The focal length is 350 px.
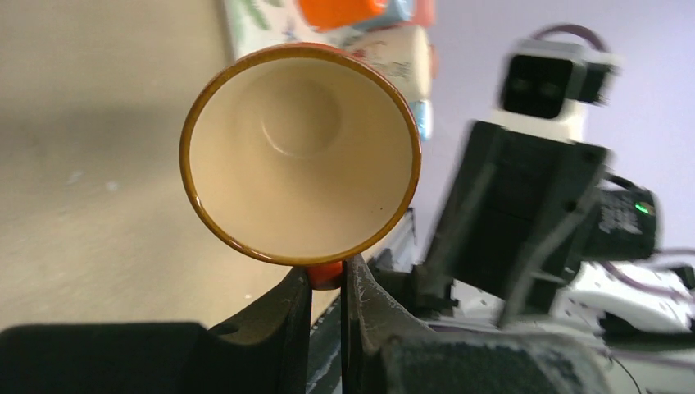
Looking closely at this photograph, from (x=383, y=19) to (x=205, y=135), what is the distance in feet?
1.567

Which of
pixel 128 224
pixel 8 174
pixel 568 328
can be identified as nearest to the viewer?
pixel 8 174

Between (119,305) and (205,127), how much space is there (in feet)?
0.645

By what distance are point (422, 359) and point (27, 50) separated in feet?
0.826

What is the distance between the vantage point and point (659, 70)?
608 millimetres

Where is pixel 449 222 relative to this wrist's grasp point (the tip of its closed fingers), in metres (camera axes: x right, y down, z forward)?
(0.059, -0.013, 0.038)

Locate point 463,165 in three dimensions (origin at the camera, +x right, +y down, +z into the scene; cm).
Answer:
(6.6, -2.1, 20.9)

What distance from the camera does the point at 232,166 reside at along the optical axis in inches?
4.13

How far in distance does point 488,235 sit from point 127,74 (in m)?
0.257

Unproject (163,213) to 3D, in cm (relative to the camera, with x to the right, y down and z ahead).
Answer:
(-13.9, 1.0, 25.8)

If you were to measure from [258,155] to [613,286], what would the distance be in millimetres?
443

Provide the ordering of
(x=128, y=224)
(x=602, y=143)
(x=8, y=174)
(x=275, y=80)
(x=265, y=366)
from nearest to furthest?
1. (x=265, y=366)
2. (x=275, y=80)
3. (x=8, y=174)
4. (x=128, y=224)
5. (x=602, y=143)

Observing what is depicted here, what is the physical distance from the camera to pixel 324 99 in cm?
10.5

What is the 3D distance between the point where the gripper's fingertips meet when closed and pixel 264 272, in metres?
0.237

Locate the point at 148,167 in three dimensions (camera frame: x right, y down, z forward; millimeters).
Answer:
(-144, -23, 247)

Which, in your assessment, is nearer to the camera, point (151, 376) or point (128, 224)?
point (151, 376)

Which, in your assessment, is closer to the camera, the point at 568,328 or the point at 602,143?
the point at 568,328

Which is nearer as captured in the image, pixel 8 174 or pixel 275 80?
pixel 275 80

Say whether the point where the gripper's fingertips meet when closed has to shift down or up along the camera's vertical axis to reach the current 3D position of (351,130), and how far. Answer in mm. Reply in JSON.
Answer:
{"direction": "up", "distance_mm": 47}

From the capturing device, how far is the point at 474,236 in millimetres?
221

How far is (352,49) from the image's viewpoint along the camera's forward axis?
484 millimetres

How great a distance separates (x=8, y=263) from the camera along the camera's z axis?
0.178 m

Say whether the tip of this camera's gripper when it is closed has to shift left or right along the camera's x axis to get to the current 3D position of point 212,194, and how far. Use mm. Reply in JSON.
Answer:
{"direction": "left", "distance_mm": 32}

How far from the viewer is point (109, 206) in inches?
8.74

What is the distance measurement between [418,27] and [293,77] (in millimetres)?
428

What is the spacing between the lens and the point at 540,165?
0.209 m

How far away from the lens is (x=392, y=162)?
0.345ft
